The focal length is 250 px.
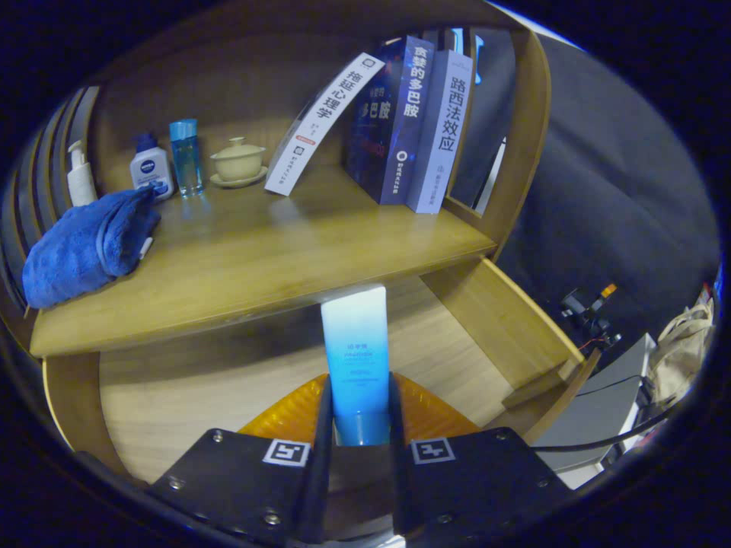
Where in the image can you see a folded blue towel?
[90,243]

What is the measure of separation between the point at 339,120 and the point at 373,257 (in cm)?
34.9

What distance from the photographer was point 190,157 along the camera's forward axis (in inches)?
9.65

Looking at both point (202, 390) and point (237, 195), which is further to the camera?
point (237, 195)

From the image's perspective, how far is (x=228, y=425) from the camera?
16.4 centimetres

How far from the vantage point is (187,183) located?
0.889 ft

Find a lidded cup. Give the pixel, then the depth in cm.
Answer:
[238, 161], 27.0 cm

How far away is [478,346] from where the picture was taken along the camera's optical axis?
26.9 centimetres

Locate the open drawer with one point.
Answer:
[197,380]

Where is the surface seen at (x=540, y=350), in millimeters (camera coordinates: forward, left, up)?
(189, -172, -83)

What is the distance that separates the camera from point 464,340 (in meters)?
0.28

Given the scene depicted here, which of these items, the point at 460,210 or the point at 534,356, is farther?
the point at 460,210

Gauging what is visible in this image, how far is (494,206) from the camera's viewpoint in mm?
235

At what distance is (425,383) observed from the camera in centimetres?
22.8

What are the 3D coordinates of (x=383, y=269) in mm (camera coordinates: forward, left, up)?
(190, -14, 4)

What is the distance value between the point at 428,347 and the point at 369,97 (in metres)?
0.37

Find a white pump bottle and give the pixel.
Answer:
(79,175)

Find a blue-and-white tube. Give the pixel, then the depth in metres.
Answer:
(356, 346), 0.141 metres

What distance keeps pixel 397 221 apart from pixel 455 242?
0.07 meters

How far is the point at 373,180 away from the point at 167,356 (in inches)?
13.84

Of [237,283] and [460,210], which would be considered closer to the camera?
[237,283]

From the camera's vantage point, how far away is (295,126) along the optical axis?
27.5 centimetres

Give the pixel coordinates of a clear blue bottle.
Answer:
(186, 157)
